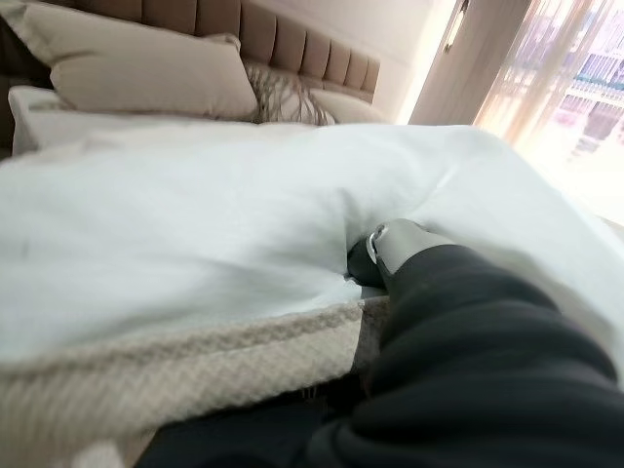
What depth does the camera see the spot at (151,125) at? (Unit: inches)
Answer: about 29.2 in
